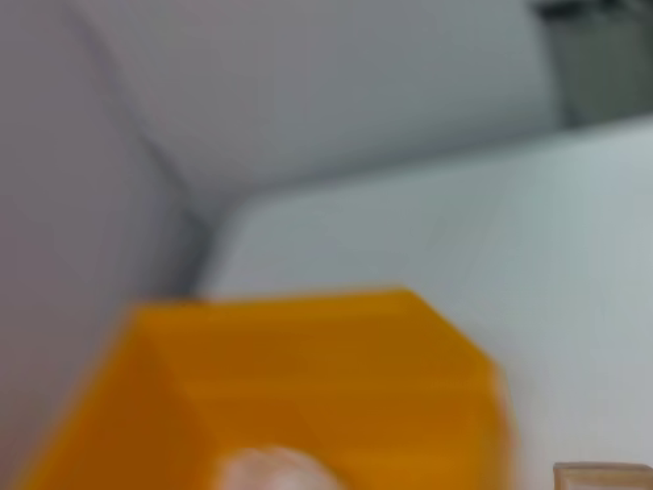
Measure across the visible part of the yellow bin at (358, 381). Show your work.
Actual size ≈ 22.3 cm
Edges: (88, 390), (500, 390)
Size in pixels = 500 - 88 = 412 px
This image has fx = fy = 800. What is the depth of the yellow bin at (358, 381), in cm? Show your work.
Depth = focal length × actual size / size in pixels = 800 × 22.3 / 412 = 43.3 cm
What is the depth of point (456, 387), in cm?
44.4
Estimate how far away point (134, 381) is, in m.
0.47
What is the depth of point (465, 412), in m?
0.45
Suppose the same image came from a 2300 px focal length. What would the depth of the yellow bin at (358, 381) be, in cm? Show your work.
Depth = focal length × actual size / size in pixels = 2300 × 22.3 / 412 = 124.5 cm
